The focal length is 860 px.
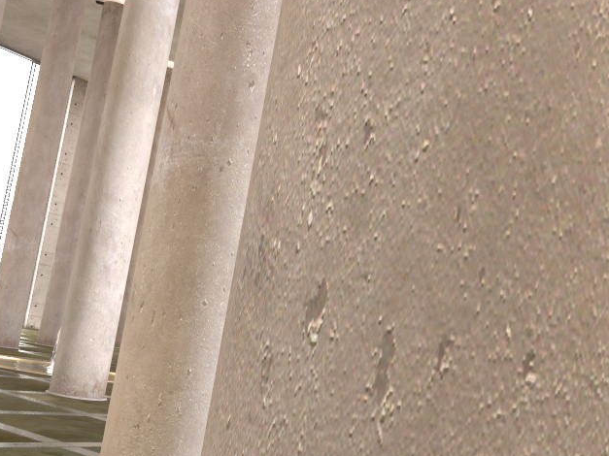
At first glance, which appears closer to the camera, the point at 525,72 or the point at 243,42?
the point at 525,72

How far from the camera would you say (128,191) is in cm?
1312

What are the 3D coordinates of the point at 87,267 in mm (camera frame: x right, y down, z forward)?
(-3164, 585, 12894)

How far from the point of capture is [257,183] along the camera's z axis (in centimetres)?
141

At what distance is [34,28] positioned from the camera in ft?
102

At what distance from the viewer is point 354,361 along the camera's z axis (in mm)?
1156

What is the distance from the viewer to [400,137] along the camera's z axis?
1189 millimetres

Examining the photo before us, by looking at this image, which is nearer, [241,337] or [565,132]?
[565,132]

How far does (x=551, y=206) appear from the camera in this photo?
3.73 ft

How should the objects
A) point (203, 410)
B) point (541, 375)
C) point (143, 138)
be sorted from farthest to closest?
1. point (143, 138)
2. point (203, 410)
3. point (541, 375)

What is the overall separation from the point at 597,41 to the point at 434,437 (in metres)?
0.58

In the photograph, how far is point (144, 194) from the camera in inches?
1239

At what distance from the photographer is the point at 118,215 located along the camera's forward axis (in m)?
13.0

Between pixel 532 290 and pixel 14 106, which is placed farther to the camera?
pixel 14 106

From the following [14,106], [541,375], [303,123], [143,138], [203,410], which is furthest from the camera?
[14,106]

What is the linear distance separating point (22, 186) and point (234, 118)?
1687cm

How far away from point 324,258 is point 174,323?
490 cm

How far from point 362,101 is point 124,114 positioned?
1234 centimetres

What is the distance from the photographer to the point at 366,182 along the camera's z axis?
3.93ft

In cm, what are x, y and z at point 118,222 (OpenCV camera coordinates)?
(-275, -7, 1302)

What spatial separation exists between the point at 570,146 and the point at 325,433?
51 cm

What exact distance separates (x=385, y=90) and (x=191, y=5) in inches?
216

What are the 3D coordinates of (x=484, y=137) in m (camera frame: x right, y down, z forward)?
(0.24, -0.12, 1.15)
